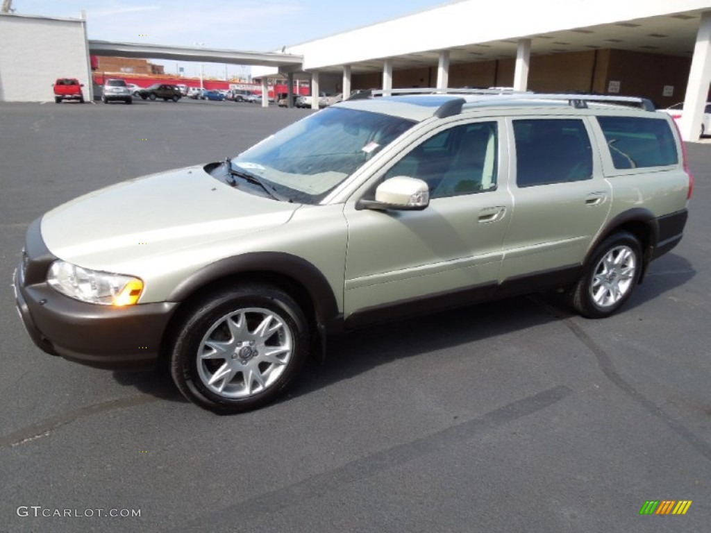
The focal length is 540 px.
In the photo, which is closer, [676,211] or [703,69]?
[676,211]

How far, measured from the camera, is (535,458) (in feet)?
9.16

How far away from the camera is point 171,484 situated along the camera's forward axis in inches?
98.7

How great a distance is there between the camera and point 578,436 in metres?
3.00

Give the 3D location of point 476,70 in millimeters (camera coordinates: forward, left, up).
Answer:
(42688, -9501, 15381)

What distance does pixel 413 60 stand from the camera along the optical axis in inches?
1645

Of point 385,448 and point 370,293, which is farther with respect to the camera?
point 370,293

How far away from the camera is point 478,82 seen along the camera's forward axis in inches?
1676

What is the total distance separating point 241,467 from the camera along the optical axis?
8.64 ft

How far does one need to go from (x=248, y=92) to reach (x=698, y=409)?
8280 cm

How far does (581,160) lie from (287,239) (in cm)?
257

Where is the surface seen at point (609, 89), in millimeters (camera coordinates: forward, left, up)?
(31172, -14571, 10158)

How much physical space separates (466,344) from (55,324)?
2.70 meters

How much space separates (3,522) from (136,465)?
556 millimetres

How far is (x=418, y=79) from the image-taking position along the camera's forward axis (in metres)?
50.8

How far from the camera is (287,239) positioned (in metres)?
2.99

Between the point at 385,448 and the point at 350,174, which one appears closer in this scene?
the point at 385,448

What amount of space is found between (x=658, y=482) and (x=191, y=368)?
7.93 ft

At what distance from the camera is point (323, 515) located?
7.76ft

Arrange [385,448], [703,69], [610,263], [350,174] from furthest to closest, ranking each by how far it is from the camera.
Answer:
[703,69] > [610,263] > [350,174] > [385,448]

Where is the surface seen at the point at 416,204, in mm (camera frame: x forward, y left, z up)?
(3104, -350, 354)

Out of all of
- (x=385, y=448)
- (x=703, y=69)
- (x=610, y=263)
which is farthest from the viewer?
(x=703, y=69)

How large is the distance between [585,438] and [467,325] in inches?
59.8
